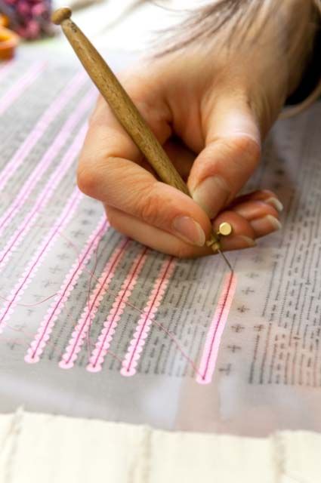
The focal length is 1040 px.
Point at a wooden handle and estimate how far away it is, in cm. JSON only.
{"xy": [119, 101], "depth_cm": 47.6}
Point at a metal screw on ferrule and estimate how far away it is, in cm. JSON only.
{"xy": [217, 235], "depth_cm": 47.2}
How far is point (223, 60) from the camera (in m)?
0.52
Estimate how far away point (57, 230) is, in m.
0.50
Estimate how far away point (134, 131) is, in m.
0.47
